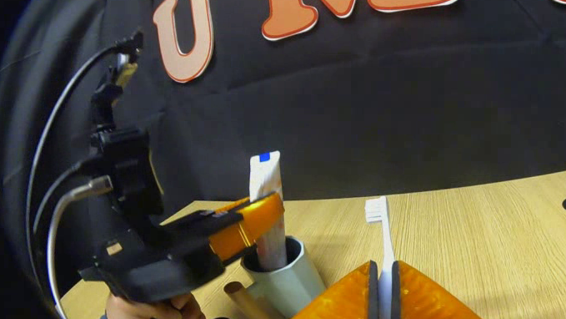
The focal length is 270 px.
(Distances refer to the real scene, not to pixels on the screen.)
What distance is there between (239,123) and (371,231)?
361mm

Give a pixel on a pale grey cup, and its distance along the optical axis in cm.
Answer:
(290, 287), 23.0 cm

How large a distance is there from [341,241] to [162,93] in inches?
24.31

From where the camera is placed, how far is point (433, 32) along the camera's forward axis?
301mm

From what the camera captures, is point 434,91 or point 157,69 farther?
point 157,69

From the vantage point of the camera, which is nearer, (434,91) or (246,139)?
(434,91)

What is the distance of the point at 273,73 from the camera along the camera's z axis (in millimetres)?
471

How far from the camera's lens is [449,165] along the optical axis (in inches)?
15.16

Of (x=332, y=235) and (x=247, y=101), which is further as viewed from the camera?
(x=247, y=101)

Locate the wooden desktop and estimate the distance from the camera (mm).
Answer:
(552, 275), 147 mm

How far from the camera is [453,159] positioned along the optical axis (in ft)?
1.24

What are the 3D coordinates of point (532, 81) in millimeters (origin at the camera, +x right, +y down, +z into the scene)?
(353, -135, 249)

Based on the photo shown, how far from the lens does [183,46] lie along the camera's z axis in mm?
572

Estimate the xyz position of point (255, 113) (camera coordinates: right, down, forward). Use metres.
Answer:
(-0.059, -0.103, 0.534)

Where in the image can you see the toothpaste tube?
[266,191]

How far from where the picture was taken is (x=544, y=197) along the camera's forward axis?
10.16 inches

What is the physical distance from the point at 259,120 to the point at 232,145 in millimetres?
114

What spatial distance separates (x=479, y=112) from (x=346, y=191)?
29.9cm

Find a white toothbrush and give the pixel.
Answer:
(378,216)

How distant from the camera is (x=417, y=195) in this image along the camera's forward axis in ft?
1.40

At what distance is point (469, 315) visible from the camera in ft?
0.22
